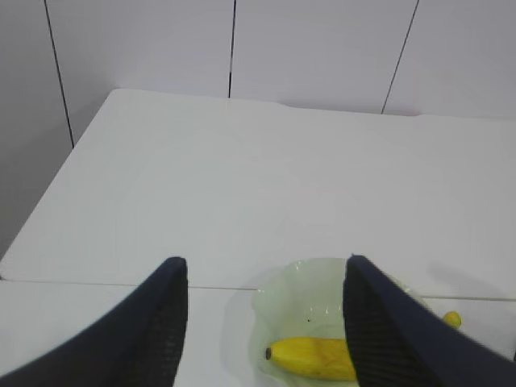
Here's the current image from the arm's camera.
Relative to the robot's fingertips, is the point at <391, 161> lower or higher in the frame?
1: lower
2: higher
2
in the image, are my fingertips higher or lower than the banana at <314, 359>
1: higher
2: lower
1
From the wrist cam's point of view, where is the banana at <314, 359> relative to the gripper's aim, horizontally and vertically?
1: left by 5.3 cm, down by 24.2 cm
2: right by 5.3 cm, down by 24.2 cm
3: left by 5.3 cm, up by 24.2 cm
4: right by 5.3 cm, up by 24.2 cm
2
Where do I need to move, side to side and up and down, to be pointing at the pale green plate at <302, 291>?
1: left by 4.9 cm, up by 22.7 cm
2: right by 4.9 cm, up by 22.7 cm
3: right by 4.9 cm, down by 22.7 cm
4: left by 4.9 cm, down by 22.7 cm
3
